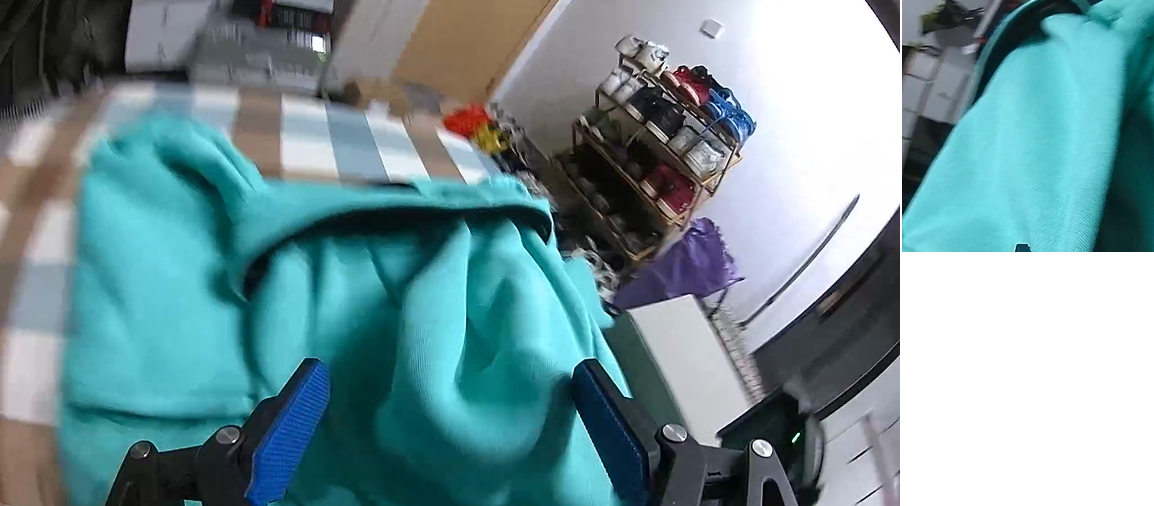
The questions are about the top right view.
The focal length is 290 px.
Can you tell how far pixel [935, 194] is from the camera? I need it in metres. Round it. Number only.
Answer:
0.15
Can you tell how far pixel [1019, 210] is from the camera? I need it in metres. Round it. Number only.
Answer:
0.12
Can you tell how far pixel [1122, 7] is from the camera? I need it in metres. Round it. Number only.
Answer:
0.18
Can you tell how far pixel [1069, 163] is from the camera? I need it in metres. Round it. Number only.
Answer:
0.12
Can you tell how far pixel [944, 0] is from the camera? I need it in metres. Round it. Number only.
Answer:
1.45
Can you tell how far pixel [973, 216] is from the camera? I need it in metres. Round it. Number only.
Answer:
0.13
